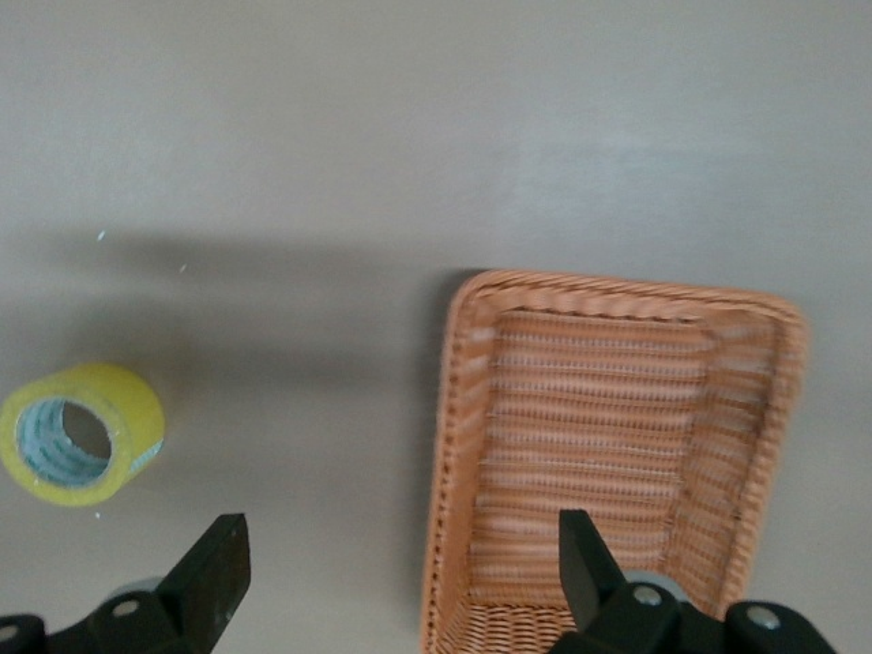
Q: Should the hand be moved left or right to match up with the basket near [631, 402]?
A: right
Q: how far the tape from gripper fingers
Use m. Leave out the unit.
A: 0.421
Q: please estimate depth for the basket
Use m. Leave out the unit.
A: 0.430
